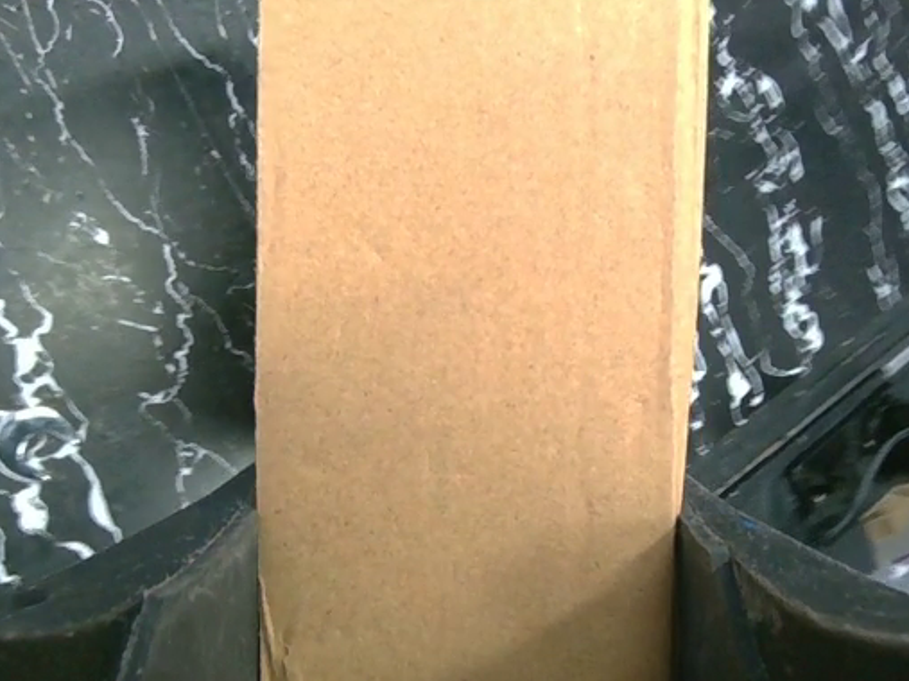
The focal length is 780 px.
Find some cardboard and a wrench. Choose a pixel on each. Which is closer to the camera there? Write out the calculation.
Cardboard: at (484, 60), depth ≈ 9.8 cm
Wrench: at (9, 436), depth ≈ 34.8 cm
Depths: 9.8 < 34.8
Closer to the camera: cardboard
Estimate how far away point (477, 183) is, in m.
0.099
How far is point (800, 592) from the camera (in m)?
0.078
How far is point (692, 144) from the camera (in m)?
0.100
